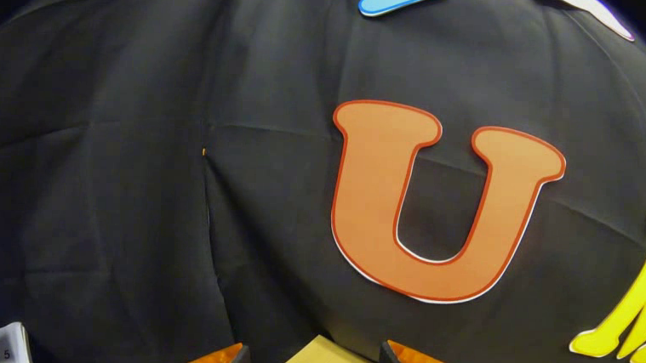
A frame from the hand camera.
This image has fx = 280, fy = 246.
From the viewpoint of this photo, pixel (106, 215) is 395 mm away.
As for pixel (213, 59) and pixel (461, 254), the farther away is pixel (213, 59).
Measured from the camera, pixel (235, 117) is 469 mm away.
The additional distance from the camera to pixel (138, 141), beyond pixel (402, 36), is 83 mm.
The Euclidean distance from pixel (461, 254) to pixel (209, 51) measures 599 mm.
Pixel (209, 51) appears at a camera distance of 467 mm.
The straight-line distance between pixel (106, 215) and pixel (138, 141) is 168 mm.
